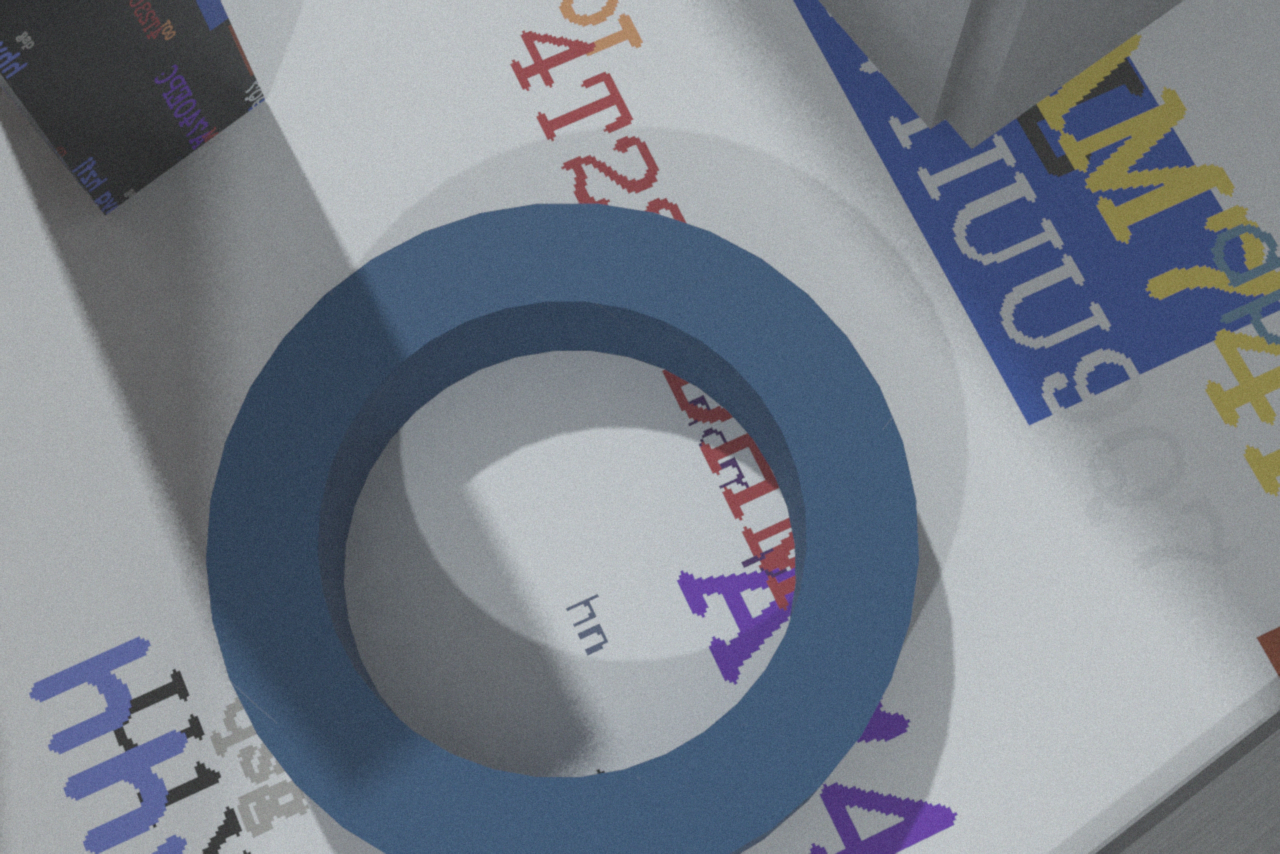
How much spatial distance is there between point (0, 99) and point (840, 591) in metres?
0.18

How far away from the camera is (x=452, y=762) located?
0.27m

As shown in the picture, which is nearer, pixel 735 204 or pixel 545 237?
pixel 545 237

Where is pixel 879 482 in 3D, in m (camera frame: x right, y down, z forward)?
(0.037, 0.009, 0.278)

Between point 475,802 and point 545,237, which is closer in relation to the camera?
point 475,802

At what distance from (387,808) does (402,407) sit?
7.0 cm

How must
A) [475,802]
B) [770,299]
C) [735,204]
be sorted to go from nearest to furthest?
[475,802] → [770,299] → [735,204]

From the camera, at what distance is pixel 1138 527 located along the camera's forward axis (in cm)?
30.0

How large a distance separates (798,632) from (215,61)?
139mm

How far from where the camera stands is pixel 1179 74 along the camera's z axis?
325 millimetres

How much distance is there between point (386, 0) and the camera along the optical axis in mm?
332

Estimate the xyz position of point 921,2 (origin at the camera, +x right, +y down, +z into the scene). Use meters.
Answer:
(0.047, -0.070, 0.295)

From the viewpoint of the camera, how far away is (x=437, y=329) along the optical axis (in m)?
0.29

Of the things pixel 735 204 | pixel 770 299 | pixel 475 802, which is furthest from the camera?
pixel 735 204

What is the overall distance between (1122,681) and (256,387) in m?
0.15

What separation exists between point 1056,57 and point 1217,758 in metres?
0.12

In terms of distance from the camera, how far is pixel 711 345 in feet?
0.94

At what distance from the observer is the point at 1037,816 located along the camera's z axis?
287 mm

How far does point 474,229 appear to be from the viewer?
0.29 metres

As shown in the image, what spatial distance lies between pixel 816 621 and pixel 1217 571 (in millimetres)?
75

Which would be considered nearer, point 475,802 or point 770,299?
point 475,802

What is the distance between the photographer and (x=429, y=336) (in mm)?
286

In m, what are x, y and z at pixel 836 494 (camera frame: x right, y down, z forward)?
(0.031, 0.011, 0.278)
